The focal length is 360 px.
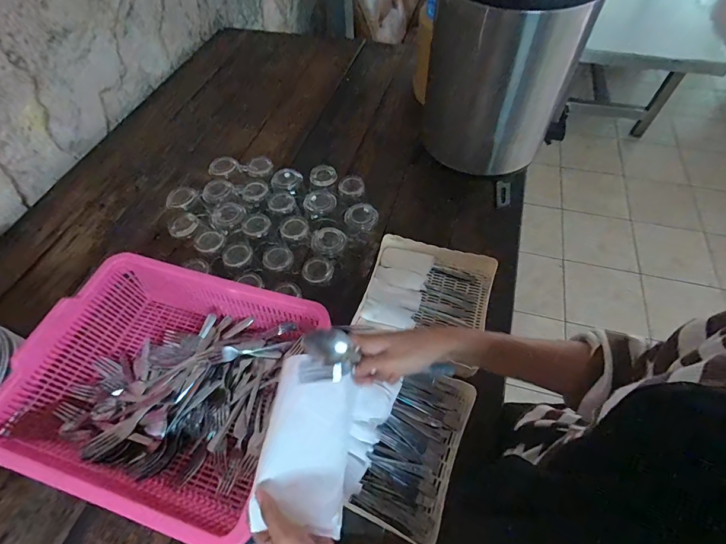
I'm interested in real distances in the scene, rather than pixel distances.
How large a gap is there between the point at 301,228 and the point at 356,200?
13.3 centimetres

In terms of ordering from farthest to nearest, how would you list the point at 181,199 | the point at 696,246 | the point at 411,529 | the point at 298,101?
the point at 696,246 > the point at 298,101 > the point at 181,199 > the point at 411,529

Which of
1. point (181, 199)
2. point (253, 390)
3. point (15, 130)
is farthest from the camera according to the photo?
point (15, 130)

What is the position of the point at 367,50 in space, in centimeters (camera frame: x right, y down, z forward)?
(1.3, -67.2, 110.2)

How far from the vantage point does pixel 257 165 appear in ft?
2.494

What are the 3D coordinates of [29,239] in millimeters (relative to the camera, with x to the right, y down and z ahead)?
(-719, -71, 786)

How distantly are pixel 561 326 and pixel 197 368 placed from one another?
1.282 meters

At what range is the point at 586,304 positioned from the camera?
1.421m

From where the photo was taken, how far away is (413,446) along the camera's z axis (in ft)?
1.696

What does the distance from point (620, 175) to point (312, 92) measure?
1437 mm

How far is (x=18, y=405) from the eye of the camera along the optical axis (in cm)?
49.6

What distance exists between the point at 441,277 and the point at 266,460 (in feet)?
1.410

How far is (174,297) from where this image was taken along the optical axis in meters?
0.634

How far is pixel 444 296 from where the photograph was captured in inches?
26.07

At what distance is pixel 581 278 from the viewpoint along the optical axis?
4.759ft

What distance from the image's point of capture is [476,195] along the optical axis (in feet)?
2.473

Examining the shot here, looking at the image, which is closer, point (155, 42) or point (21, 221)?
point (21, 221)

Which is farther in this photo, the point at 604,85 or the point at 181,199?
the point at 604,85

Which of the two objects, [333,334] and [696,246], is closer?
[333,334]

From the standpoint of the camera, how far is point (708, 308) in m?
1.349

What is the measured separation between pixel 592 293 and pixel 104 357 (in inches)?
61.41

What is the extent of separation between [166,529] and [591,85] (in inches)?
81.28

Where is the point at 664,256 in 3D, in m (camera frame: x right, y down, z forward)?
(1.210, -0.063, 1.464)
